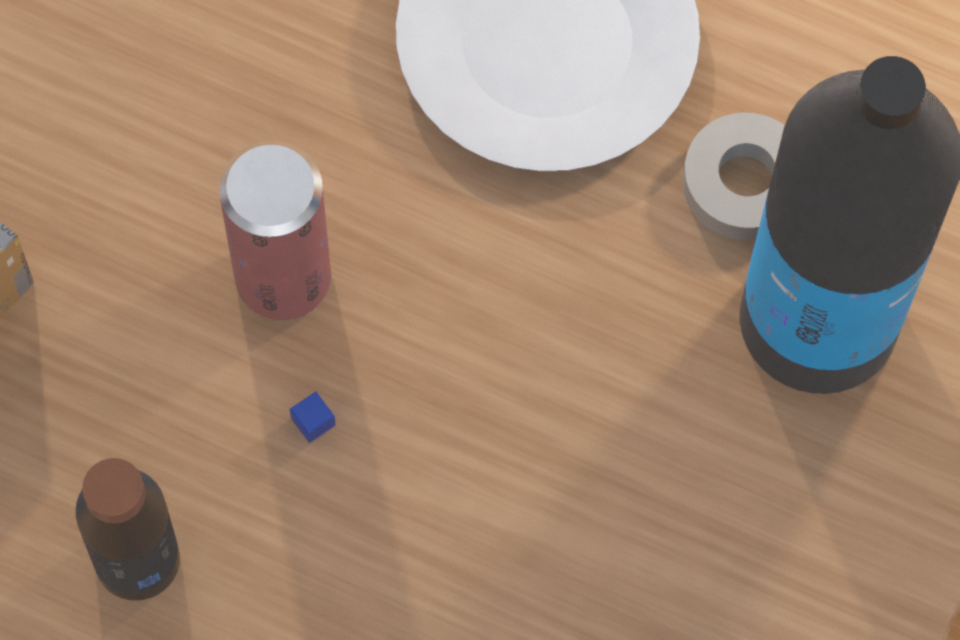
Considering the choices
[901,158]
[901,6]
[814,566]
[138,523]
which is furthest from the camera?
[901,6]

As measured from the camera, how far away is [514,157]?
176.9cm

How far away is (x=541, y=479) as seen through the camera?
172.1cm

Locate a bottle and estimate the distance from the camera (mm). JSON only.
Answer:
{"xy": [127, 530], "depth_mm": 1597}

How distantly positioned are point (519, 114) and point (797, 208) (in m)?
0.292

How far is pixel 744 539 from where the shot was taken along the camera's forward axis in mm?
1710

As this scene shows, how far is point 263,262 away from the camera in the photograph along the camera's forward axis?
166.4 cm

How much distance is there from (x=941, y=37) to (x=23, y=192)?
525 mm

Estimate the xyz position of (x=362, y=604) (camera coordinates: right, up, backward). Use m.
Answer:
(-0.062, -0.151, -1.696)

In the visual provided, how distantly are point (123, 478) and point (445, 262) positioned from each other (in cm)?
26.5

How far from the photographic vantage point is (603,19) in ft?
5.939

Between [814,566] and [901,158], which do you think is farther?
[814,566]

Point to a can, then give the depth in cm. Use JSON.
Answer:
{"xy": [276, 229], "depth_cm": 162.7}

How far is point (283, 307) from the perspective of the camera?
5.665 ft

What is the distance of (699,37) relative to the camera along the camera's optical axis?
5.885 feet

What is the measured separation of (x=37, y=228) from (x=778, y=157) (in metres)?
0.449

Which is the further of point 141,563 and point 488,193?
point 488,193

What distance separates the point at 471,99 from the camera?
1787mm

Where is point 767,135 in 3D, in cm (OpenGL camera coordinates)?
(16.0, 10.2, -177.0)
